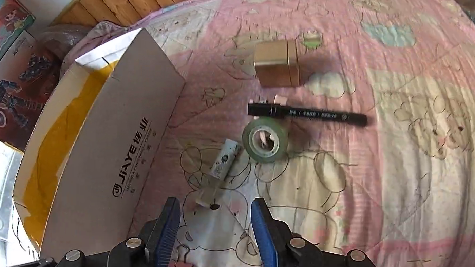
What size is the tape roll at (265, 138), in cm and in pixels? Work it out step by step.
Real span ≈ 4.8 cm
Opposite edges: (264, 117), (264, 163)
Span in the image = 163 - 117 = 46 px
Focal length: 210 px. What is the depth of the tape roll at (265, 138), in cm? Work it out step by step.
Depth = focal length * real span / span in the image = 210 * 4.8 / 46 = 21.9 cm
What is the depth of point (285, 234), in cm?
8.2
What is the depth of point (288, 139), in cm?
20.0
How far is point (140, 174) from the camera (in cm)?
26.2
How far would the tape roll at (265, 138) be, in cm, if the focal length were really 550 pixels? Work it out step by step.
Depth = focal length * real span / span in the image = 550 * 4.8 / 46 = 57.4 cm
